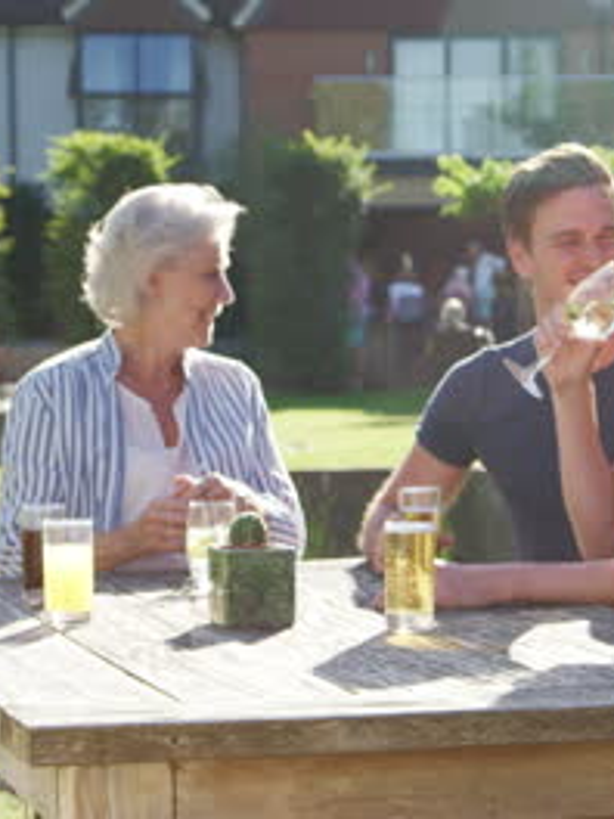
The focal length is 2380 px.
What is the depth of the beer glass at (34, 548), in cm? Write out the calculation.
Endpoints: (53, 503), (28, 606)
Physical size ≈ 18.1 cm
Apparent size = √((53 − 28)² + (606 − 503)²) = 106 px
Depth = focal length × physical size ÷ apparent size = 2380 × 18.1 ÷ 106 = 406.4 cm
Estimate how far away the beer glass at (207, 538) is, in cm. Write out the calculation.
Endpoints: (208, 500), (203, 597)
Physical size ≈ 16.8 cm
Apparent size = √((208 − 203)² + (597 − 500)²) = 97 px
Depth = focal length × physical size ÷ apparent size = 2380 × 16.8 ÷ 97 = 412.2 cm
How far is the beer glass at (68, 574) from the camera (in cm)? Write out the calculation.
Endpoints: (67, 518), (68, 628)
Physical size ≈ 17.5 cm
Apparent size = √((68 − 67)² + (628 − 518)²) = 110 px
Depth = focal length × physical size ÷ apparent size = 2380 × 17.5 ÷ 110 = 378.6 cm
